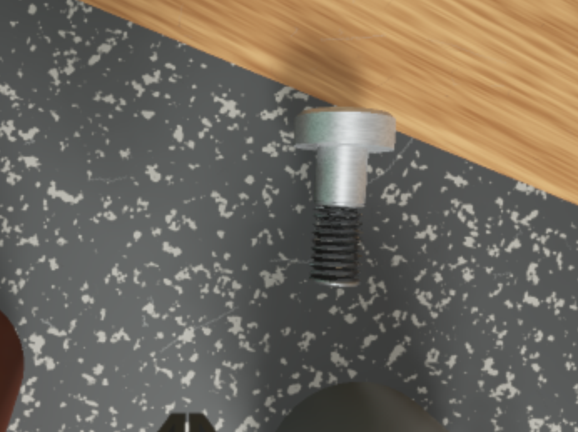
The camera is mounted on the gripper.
**Question:** Quick sanity check: the bolt at (341, 182) more than 100 millimetres out from the camera? Write 1 for yes and 0 for no.
**Answer:** 1

**Question:** So how far away from us is the spot at (30, 137) in this picture? (in millimetres)
**Answer:** 187 millimetres

**Question:** I'd like the distance from the camera to the spot at (156, 142). (in millimetres)
**Answer:** 200 millimetres

**Question:** Estimate the camera's range to the spot at (390, 135). (in millimetres)
**Answer:** 188 millimetres

**Question:** Please tell me the depth of the spot at (52, 314) as seen from the camera. (in millimetres)
**Answer:** 194 millimetres

**Question:** Find the distance between the spot at (159, 392) and the camera. (in millimetres)
**Answer:** 206 millimetres

**Question:** closest to cam between the spot at (349, 147) and the spot at (298, 287)?
**Answer:** the spot at (349, 147)

